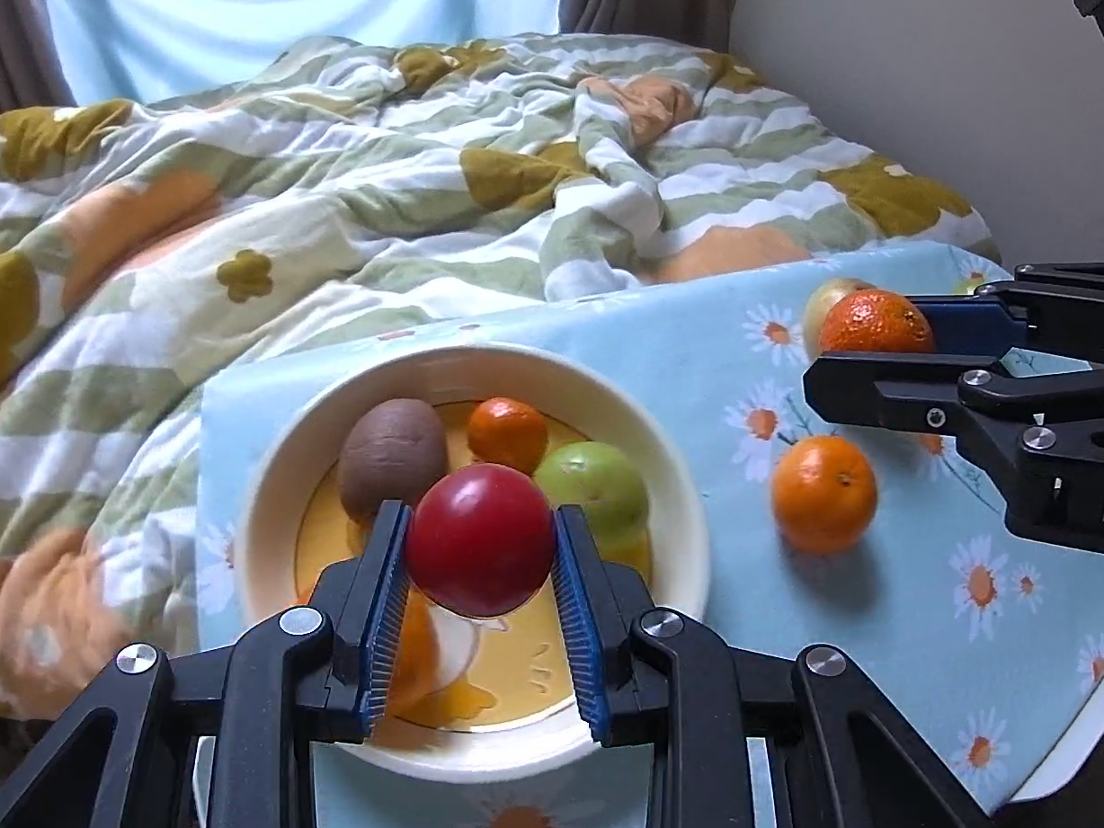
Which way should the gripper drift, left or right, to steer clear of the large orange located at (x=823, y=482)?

Left.

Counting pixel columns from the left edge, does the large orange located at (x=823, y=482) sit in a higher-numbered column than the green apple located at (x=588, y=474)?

Yes.

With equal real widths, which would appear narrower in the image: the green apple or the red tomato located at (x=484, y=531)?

The green apple.

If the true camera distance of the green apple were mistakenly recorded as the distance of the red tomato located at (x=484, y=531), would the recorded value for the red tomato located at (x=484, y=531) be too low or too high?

Too high.

